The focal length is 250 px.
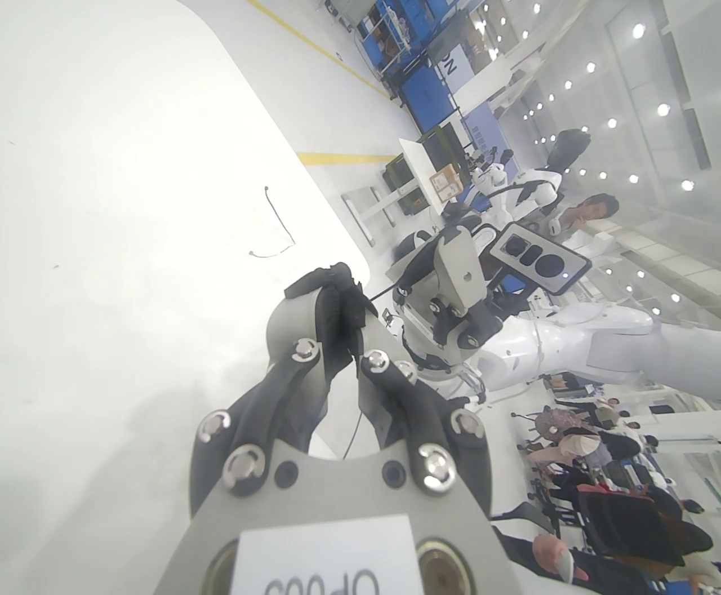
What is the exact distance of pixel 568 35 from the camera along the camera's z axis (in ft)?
15.366

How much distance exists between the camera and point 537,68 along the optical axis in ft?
16.123

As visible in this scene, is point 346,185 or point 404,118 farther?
point 404,118

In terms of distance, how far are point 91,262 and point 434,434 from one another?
293 mm

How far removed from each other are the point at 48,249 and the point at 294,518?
28.1cm

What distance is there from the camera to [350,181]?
2.306 meters

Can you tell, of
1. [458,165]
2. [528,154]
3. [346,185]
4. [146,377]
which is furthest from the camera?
[528,154]

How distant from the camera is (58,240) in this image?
206mm

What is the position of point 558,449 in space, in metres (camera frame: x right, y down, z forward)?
(2.322, 1.689, 2.750)

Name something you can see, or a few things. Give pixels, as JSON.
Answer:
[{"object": "bent dark tie", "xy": [281, 223]}, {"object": "thin dark zip tie", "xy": [378, 292]}]

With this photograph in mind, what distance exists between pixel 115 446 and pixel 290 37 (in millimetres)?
3683

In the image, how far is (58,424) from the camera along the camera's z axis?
0.560 ft

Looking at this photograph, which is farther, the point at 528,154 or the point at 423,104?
the point at 528,154

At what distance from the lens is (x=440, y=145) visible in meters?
2.702

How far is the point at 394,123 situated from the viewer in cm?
430.7

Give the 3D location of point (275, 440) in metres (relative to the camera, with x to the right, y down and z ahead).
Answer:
(-0.019, 0.039, 0.068)

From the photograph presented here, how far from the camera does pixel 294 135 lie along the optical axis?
1.892m

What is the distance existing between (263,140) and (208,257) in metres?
0.300
